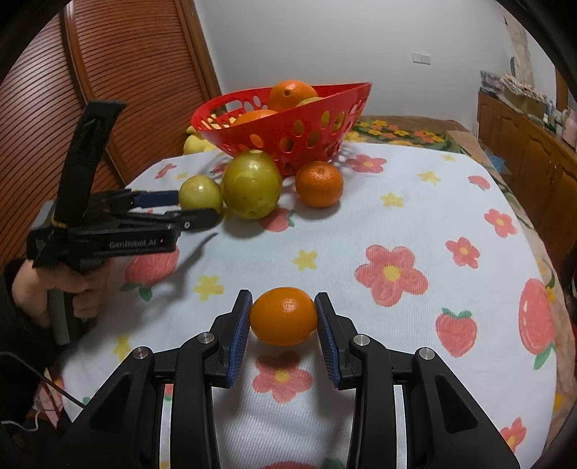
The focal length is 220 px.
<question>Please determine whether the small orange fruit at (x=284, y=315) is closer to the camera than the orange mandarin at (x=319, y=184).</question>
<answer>Yes</answer>
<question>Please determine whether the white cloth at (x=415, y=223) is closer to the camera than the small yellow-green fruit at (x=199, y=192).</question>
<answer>Yes</answer>
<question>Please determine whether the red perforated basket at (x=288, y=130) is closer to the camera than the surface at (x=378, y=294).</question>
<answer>No</answer>
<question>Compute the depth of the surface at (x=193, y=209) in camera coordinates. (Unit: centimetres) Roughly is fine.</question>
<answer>18</answer>
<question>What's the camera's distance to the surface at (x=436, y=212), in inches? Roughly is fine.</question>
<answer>7</answer>
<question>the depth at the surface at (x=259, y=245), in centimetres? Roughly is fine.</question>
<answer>19</answer>
